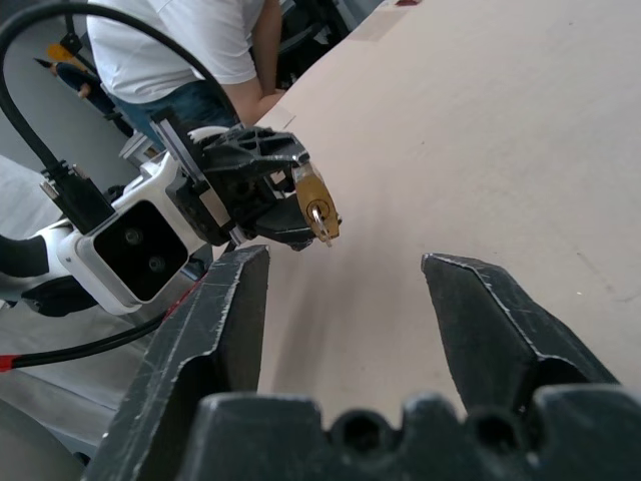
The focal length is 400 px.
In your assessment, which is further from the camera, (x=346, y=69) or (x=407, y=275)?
(x=346, y=69)

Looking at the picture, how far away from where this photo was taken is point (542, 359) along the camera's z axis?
62 mm

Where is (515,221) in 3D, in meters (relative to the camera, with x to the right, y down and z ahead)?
(0.102, -0.009, 0.202)

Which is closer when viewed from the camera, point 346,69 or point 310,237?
point 310,237

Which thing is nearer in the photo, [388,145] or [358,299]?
[358,299]

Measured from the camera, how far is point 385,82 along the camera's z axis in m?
0.41

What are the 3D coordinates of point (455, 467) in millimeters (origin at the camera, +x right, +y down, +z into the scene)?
(18, 30, 52)

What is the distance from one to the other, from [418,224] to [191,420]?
8.04 inches

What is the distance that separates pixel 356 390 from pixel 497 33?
0.992 ft

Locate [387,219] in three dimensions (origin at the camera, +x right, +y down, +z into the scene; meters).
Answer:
(0.047, -0.014, 0.268)

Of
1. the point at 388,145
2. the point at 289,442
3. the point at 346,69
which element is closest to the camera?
the point at 289,442

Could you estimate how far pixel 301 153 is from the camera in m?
0.15

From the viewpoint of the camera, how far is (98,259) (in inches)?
6.81

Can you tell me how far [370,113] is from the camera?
383 mm

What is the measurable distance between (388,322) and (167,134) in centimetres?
14.6

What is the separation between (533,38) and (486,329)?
29.5cm

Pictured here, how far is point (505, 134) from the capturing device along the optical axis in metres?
0.24

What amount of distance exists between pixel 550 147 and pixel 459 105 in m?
0.09

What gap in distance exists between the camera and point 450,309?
0.09 m

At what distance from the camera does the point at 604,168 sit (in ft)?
0.61

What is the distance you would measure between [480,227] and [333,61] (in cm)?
44.9

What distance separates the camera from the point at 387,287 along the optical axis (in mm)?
230

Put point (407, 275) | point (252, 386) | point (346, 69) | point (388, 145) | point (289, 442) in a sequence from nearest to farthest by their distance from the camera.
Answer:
point (289, 442), point (252, 386), point (407, 275), point (388, 145), point (346, 69)
